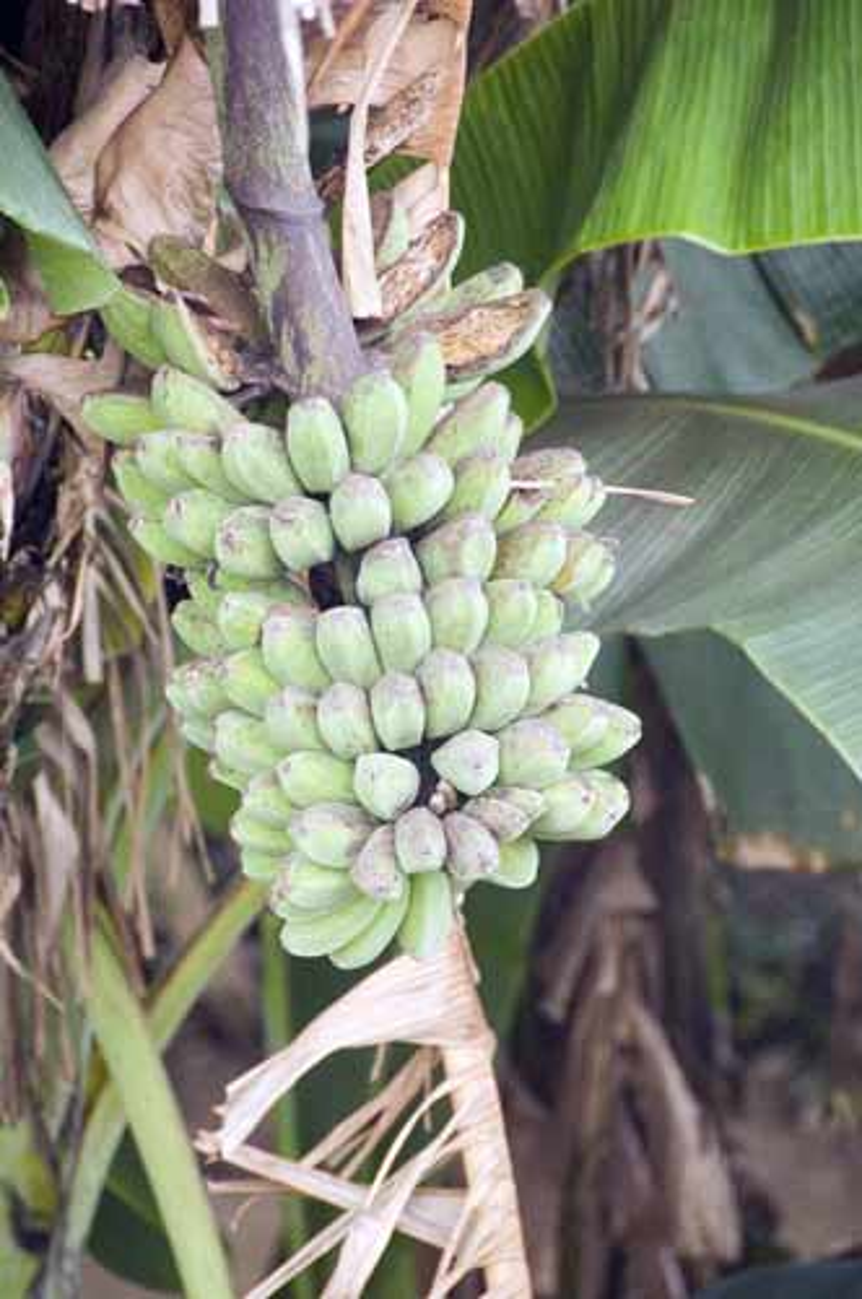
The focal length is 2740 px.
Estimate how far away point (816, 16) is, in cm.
262.0
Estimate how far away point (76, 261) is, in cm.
211.7
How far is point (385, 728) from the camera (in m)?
1.950
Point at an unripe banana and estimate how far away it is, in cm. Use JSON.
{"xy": [419, 385], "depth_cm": 203.1}
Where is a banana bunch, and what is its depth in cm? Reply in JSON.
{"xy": [380, 632], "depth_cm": 195.7}
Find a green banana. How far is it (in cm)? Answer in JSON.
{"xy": [427, 915], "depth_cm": 200.8}
